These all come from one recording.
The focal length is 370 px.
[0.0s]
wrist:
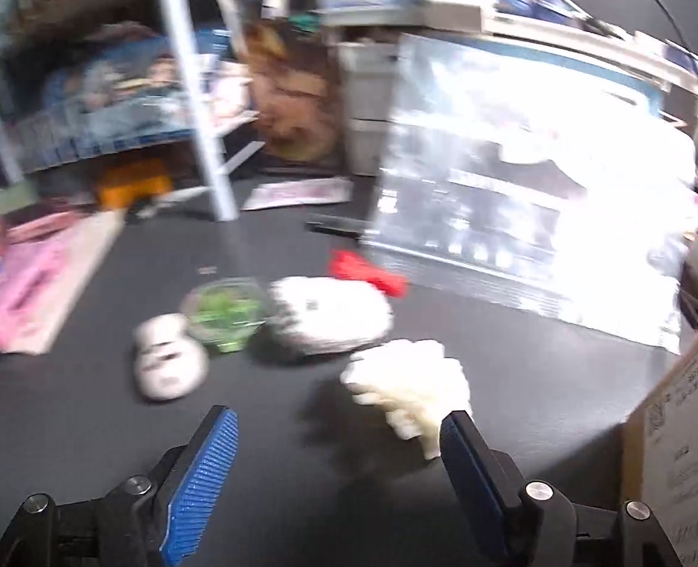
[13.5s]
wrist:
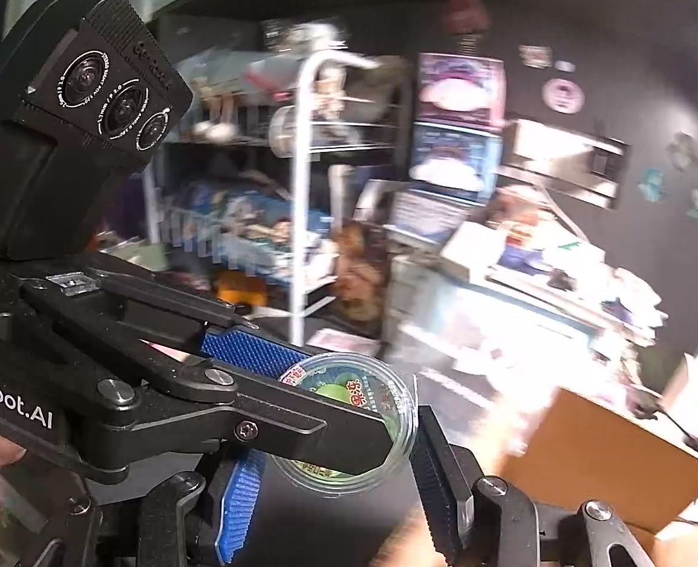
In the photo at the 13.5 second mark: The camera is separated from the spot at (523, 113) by 18.1 inches.
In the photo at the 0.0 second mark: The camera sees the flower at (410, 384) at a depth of 5.4 inches.
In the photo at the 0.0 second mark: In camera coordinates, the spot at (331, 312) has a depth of 6.7 inches.
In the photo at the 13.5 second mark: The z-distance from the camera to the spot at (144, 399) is 2.4 inches.
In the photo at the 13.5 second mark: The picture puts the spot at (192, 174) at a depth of 24.8 inches.
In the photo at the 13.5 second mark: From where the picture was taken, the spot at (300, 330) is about 19.0 inches away.
